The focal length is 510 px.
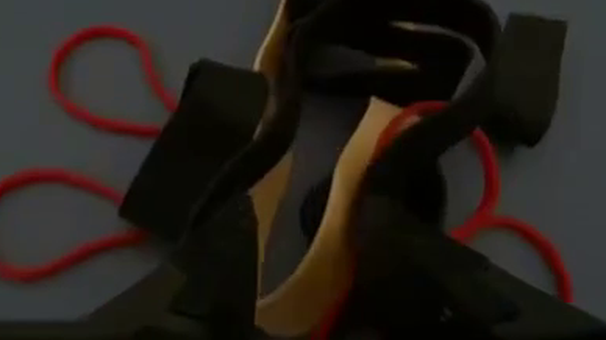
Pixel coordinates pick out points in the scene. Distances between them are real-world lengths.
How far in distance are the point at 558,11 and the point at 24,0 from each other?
0.20m

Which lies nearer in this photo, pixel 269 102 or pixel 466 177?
pixel 269 102

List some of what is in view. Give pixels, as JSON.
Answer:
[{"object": "tan band", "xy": [302, 279]}]

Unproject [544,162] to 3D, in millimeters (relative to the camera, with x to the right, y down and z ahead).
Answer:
(77, -3, 168)

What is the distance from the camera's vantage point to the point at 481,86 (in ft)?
0.42

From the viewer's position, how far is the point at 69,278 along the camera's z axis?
0.417 feet

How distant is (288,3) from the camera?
0.531 feet

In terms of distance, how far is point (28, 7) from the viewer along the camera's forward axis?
6.55 inches

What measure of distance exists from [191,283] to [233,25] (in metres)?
0.13

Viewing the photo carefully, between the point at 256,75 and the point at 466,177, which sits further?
the point at 466,177

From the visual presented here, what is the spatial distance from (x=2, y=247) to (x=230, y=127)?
0.07 meters

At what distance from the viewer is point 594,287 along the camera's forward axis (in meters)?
0.15

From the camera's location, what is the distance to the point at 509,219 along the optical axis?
15.4 centimetres

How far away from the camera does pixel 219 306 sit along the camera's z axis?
0.06 meters

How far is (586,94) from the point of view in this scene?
0.18m

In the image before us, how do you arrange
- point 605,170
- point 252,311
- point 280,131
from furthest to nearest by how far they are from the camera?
point 605,170 → point 280,131 → point 252,311

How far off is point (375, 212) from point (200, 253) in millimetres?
38

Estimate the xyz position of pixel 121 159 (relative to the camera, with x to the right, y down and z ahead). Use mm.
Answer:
(-54, -3, 145)
